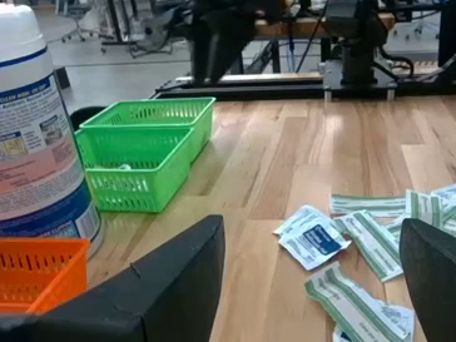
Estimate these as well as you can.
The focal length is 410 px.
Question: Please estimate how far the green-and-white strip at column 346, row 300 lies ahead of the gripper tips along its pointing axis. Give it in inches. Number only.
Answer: 6.1

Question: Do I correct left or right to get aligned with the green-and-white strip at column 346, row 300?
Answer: right

